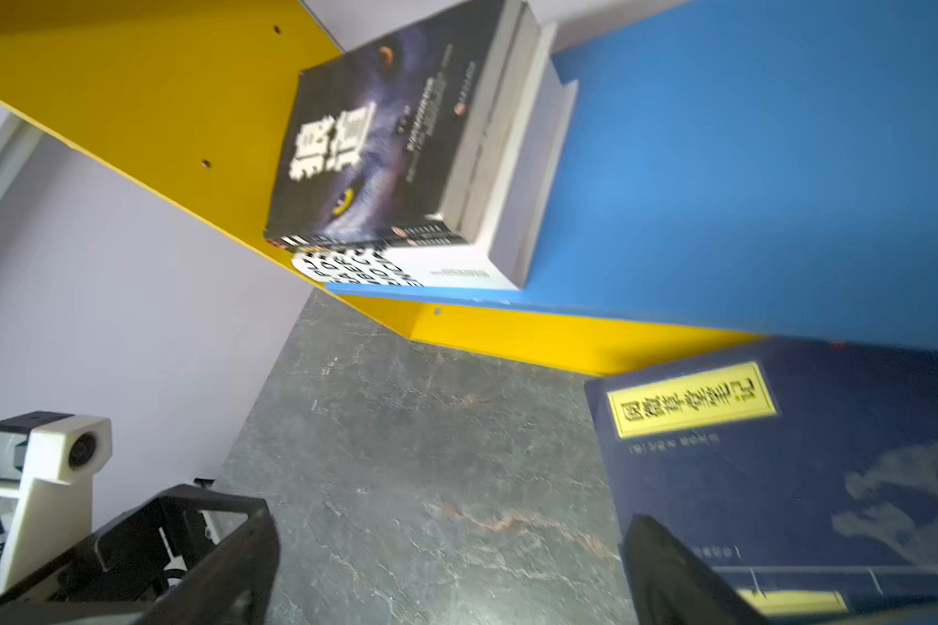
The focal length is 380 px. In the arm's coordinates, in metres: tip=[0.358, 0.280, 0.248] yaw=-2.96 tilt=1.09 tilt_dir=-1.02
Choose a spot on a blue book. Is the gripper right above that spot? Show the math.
Blue book: pixel (799, 452)
Where the gripper would land: (637, 540)
Error right in the image ≈ 0.103 m
Error up in the image ≈ 0.039 m
Image right, in the arm's axes = (cos(yaw), sin(yaw)) = (cos(-2.96), sin(-2.96)) = (-0.984, -0.181)
Image up, in the arm's axes = (-sin(yaw), cos(yaw)) = (0.181, -0.984)
Move = error right × image right + error up × image up = 0.103 × (-0.984, -0.181) + 0.039 × (0.181, -0.984) = (-0.094, -0.057) m
Goal = tip + move = (0.358, 0.280) + (-0.094, -0.057) = (0.264, 0.223) m
Length of the move = √((-0.094)² + (-0.057)²) = 0.110 m
Lined up (within 0.02 m)? 0.110 ≥ 0.02, so no
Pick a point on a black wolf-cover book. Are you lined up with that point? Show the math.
Black wolf-cover book: pixel (379, 113)
Where the gripper would land: (637, 540)
Error right in the image ≈ -0.068 m
Error up in the image ≈ 0.244 m
Image right, in the arm's axes = (cos(yaw), sin(yaw)) = (cos(-2.96), sin(-2.96)) = (-0.984, -0.181)
Image up, in the arm's axes = (-sin(yaw), cos(yaw)) = (0.181, -0.984)
Move = error right × image right + error up × image up = -0.068 × (-0.984, -0.181) + 0.244 × (0.181, -0.984) = (0.111, -0.228) m
Goal = tip + move = (0.358, 0.280) + (0.111, -0.228) = (0.469, 0.052) m
Length of the move = √(0.111² + (-0.228)²) = 0.254 m
Lined up (within 0.02 m)? 0.254 ≥ 0.02, so no
